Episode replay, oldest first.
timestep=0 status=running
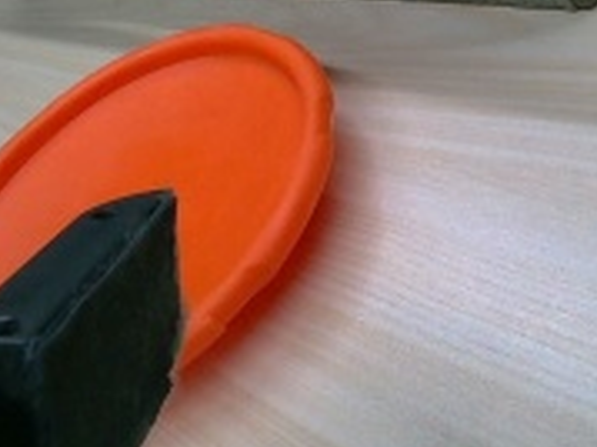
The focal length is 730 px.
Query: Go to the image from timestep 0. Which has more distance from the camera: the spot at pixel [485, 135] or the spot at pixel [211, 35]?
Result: the spot at pixel [211, 35]
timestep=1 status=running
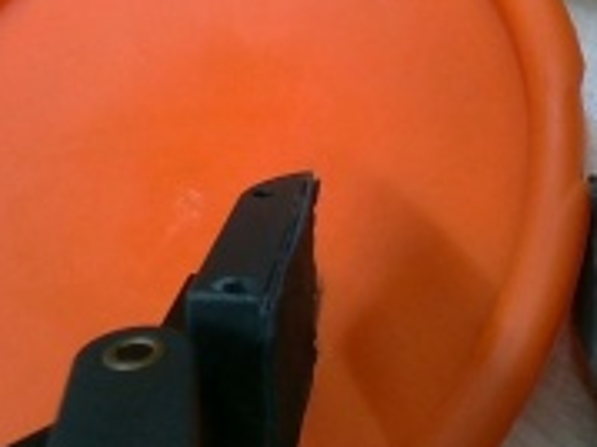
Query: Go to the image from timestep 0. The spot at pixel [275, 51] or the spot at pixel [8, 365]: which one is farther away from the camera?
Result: the spot at pixel [275, 51]
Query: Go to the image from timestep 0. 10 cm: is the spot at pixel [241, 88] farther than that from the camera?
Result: yes
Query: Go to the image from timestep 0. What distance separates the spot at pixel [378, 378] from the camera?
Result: 16.6 cm
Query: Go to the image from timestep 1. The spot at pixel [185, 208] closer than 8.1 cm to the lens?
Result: no
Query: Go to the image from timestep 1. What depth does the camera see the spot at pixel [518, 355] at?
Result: 9.1 cm
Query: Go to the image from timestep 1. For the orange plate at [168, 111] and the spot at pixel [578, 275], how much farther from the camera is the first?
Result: 6.7 cm
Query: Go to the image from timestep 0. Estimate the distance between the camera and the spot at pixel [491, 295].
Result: 16.5 cm
